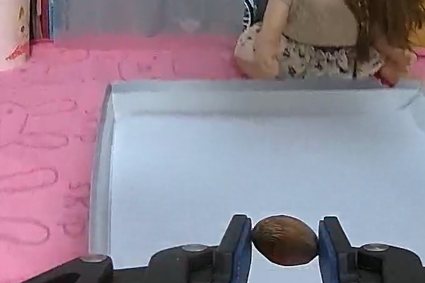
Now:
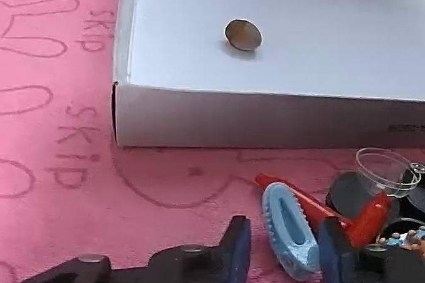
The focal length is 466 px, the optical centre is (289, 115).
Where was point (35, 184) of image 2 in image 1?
out of view
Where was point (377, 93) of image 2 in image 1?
hidden
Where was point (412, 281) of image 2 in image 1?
on the gripper
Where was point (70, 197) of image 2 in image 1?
out of view
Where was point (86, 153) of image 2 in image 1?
out of view
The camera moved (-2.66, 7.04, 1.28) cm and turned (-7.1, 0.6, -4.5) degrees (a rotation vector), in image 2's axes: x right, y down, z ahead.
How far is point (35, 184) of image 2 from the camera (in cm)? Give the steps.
In image 1: out of view, so can't triangulate
Depth ≈ 17.8 cm
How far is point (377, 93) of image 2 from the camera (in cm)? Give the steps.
In image 1: hidden, so can't triangulate
Depth ≈ 28.8 cm
